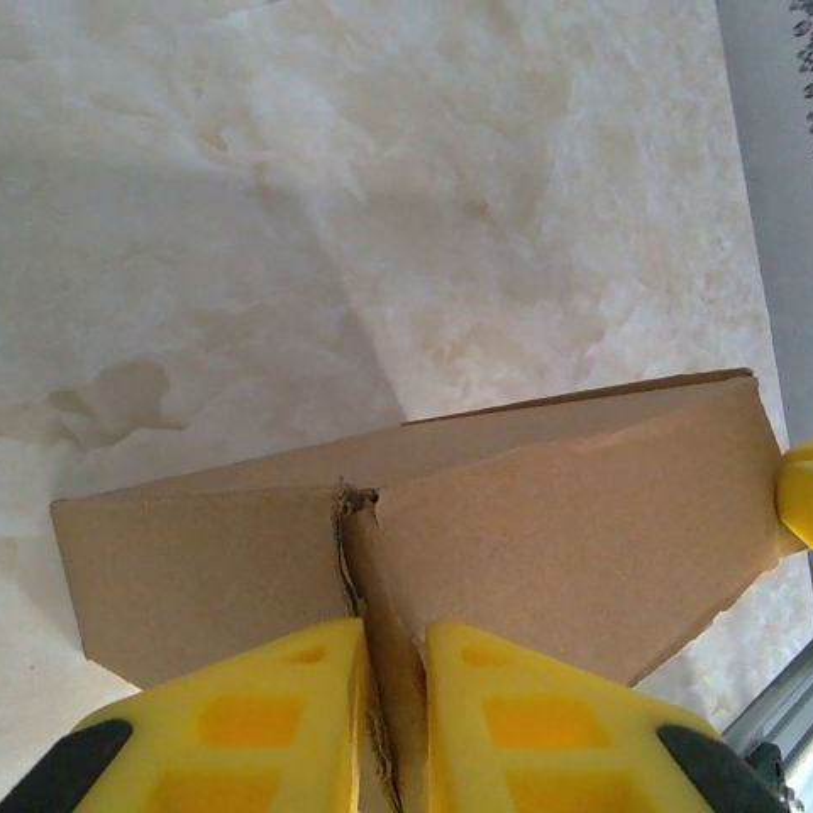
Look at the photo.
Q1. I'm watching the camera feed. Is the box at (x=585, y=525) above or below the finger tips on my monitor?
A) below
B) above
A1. B)

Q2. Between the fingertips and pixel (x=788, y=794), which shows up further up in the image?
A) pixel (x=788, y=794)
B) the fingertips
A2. B)

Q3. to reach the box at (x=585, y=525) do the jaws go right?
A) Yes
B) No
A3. A)

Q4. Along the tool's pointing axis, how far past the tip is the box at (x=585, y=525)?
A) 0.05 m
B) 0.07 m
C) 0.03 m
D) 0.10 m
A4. C)

